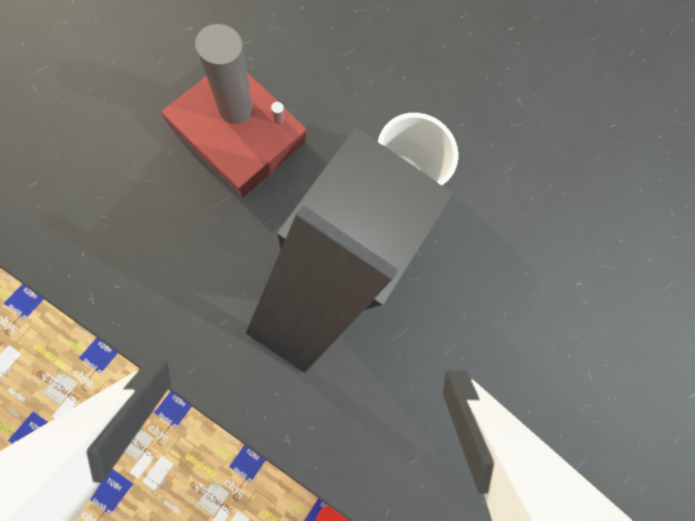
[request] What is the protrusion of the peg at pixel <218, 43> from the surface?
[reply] ~6.2 cm
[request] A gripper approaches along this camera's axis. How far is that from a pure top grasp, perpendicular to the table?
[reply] ~13 deg
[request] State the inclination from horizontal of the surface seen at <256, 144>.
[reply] ~0 deg
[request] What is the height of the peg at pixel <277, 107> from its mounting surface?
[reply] ~1.5 cm
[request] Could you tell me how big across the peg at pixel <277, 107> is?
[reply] ~0.7 cm
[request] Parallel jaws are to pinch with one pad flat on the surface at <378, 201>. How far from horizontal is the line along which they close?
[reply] ~90 deg
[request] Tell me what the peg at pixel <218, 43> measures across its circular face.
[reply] ~2.4 cm
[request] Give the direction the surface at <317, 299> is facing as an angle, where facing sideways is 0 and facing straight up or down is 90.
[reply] ~27 deg
